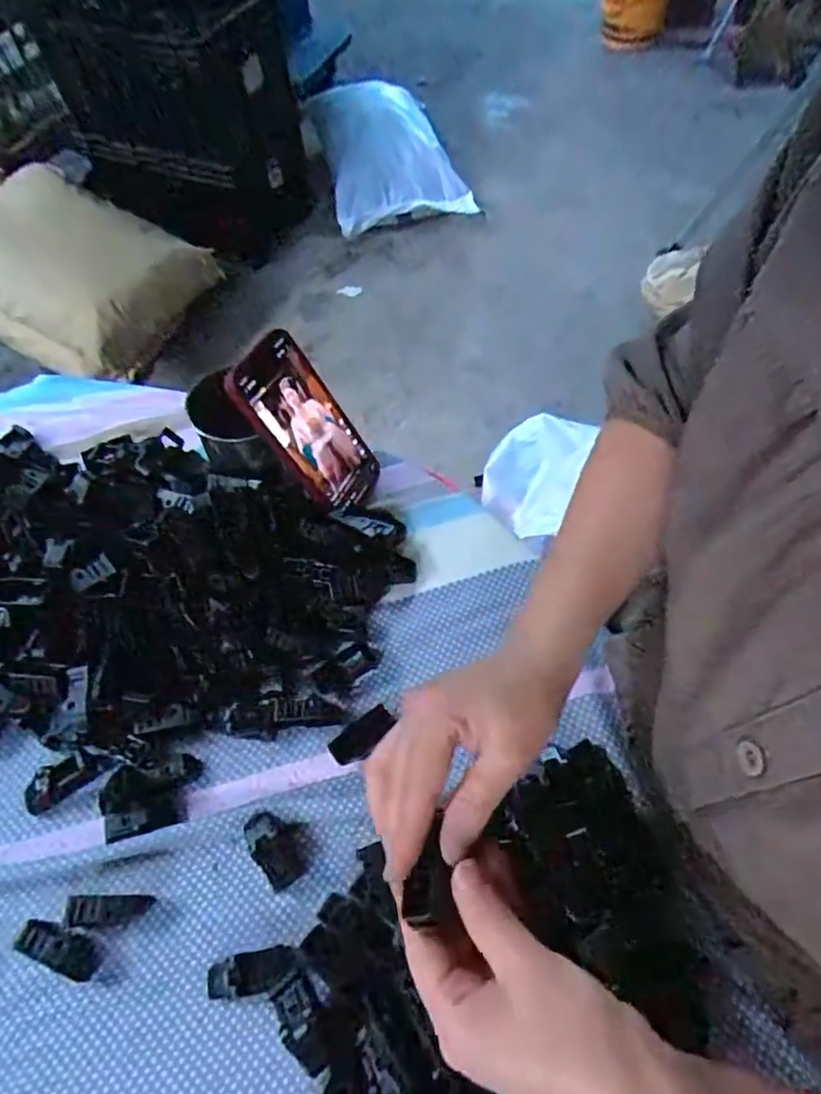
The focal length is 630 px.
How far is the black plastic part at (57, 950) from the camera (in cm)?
39.1
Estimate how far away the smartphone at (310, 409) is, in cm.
52.7
